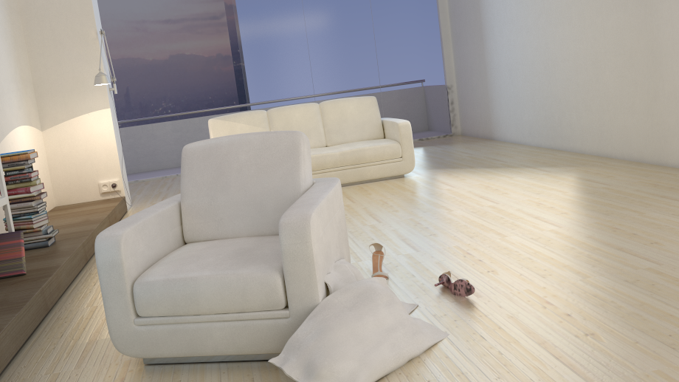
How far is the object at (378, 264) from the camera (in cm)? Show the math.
Edge pixels: (377, 242), (380, 277)
Actual span ≈ 18.5 cm
Apparent span = √((380 − 377)² + (277 − 242)²) = 35 px
Focal length ≈ 650 px
Distance = focal length × actual span ÷ apparent span = 650 × 18.5 ÷ 35 = 343.6 cm
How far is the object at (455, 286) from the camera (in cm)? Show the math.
Edge pixels: (438, 277), (473, 293)
Actual span ≈ 18.0 cm
Apparent span = √((473 − 438)² + (293 − 277)²) = 38 px
Distance = focal length × actual span ÷ apparent span = 650 × 18.0 ÷ 38 = 307.9 cm
